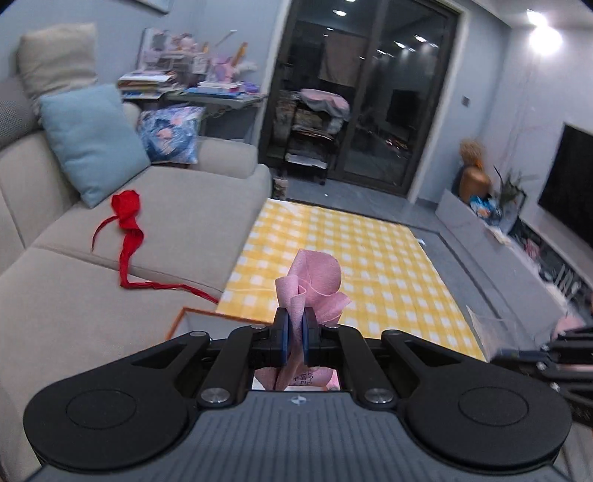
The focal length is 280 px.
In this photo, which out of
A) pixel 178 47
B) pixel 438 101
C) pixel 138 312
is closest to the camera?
pixel 138 312

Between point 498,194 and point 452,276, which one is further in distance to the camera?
point 498,194

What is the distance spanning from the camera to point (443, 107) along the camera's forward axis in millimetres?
2309

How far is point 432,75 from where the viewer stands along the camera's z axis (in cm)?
227.3

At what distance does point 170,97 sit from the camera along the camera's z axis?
1243 mm

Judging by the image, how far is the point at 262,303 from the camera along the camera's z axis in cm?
57.5

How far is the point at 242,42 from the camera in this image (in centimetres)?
201.0

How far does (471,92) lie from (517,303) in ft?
6.947

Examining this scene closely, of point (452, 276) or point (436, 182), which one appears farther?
point (436, 182)

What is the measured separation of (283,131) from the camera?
2.601 metres

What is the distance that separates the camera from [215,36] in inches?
76.90

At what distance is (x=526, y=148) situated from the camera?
66.14 inches

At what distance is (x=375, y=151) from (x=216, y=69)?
181.2 cm

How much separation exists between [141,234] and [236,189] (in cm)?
50.1

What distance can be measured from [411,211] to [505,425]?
2798 millimetres

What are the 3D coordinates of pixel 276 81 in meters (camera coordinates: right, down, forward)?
(-0.189, -1.497, 2.295)

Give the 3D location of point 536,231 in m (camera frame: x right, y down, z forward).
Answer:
(1.878, -0.093, 1.569)

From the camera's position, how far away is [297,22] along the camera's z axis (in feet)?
6.677

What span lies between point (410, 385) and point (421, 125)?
10.085 ft

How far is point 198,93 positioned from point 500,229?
94.94 inches

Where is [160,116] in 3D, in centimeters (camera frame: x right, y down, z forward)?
(-64.8, -60.2, 112.4)

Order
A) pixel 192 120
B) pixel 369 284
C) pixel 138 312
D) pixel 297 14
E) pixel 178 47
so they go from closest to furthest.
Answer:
pixel 138 312 < pixel 369 284 < pixel 192 120 < pixel 178 47 < pixel 297 14
